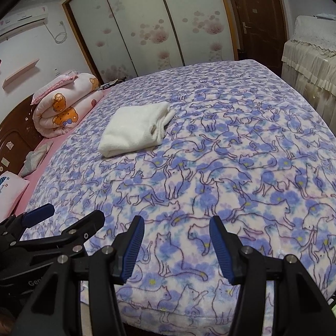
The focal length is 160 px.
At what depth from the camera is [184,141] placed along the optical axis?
1.744 feet

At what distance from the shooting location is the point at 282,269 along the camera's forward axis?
5.7 centimetres

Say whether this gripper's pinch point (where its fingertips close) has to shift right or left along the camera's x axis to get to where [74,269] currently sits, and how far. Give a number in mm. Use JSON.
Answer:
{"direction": "left", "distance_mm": 63}

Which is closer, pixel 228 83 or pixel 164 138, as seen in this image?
pixel 164 138

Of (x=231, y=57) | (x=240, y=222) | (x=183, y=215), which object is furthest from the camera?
(x=231, y=57)

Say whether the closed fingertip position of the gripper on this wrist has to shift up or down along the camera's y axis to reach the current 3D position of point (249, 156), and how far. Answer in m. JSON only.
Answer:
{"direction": "up", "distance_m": 0.081}

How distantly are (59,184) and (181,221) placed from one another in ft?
1.93

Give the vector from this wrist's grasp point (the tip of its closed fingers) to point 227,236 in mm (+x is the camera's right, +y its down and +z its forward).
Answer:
(31, 1, -34)

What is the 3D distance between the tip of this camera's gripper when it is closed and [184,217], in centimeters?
23.9

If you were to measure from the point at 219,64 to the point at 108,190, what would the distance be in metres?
1.34

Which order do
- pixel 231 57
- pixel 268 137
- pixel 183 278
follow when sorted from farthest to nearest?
pixel 231 57 → pixel 268 137 → pixel 183 278

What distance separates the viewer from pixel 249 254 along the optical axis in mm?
70

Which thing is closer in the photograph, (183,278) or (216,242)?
(216,242)

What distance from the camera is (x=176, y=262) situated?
0.952ft

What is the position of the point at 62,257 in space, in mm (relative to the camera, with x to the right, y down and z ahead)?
(-64, 51, 67)

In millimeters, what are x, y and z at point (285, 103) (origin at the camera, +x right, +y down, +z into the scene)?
(509, -298, 513)

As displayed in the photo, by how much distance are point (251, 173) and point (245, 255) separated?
1.163ft

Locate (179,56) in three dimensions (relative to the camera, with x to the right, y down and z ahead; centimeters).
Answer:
(13.5, -148.1, 171.6)

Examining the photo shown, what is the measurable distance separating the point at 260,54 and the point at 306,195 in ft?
8.52

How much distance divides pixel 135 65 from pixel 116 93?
1.01 meters

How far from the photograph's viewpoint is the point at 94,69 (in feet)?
6.38

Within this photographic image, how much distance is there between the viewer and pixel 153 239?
0.34m

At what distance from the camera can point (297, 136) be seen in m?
0.38

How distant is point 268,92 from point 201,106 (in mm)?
359

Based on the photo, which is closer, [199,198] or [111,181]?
[199,198]

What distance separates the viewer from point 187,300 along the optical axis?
0.23 metres

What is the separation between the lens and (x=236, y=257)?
0.07 metres
